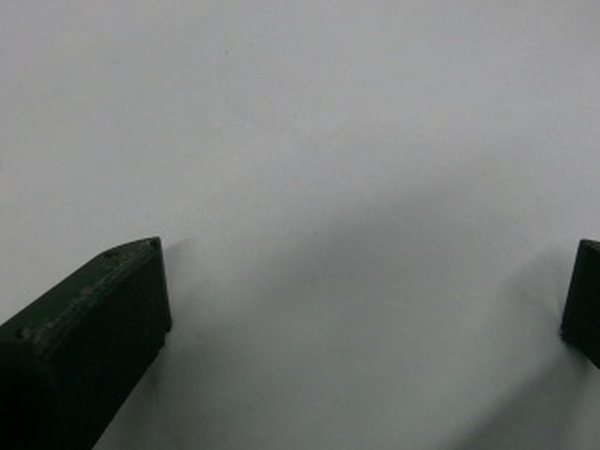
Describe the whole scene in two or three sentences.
Two dark gripper fingers come in from the left and right edges over a plain, pale grey-white surface. Soft shadows fall across the surface, and there is no object between the fingers.
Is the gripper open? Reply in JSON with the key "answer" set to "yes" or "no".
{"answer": "yes"}
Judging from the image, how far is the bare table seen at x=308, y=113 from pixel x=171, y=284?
approximately 6.6cm
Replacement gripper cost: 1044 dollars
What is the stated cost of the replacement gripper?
1044 dollars
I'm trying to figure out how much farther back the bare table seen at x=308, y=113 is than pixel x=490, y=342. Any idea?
approximately 3.4cm
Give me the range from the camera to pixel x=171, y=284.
approximately 10.2cm
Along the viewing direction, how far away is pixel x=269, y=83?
approximately 13.5cm
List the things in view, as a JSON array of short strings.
["left gripper finger", "right gripper finger", "pale grey-white surface", "shadows"]
